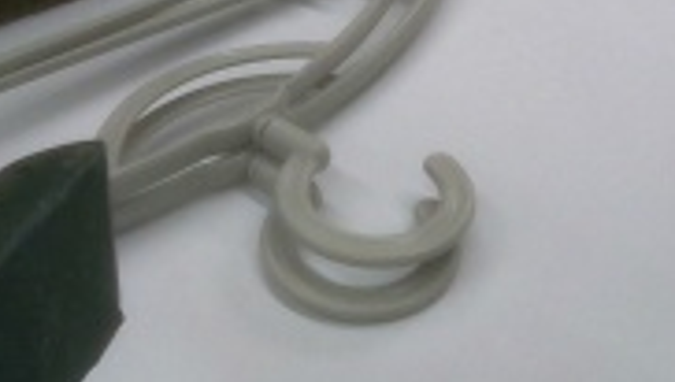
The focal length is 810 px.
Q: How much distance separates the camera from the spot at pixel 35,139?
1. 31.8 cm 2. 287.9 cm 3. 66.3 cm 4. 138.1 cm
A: 1. 31.8 cm
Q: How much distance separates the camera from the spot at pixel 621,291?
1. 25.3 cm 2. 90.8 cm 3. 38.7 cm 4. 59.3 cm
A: 1. 25.3 cm
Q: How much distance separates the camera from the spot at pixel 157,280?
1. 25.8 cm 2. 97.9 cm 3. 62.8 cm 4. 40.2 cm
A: 1. 25.8 cm
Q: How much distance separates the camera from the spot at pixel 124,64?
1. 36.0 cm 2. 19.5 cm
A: 1. 36.0 cm
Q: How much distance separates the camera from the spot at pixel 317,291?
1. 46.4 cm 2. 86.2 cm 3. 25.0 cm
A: 3. 25.0 cm
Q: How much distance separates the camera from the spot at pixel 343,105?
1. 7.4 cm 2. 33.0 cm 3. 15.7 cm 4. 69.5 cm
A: 2. 33.0 cm
